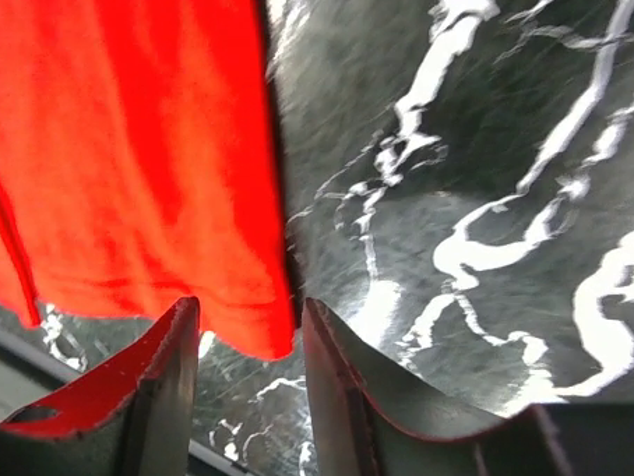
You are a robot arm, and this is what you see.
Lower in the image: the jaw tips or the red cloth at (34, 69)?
the jaw tips
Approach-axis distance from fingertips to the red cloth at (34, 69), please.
roughly 86 mm
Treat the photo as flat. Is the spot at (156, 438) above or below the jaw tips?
below
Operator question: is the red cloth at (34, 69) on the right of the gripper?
no
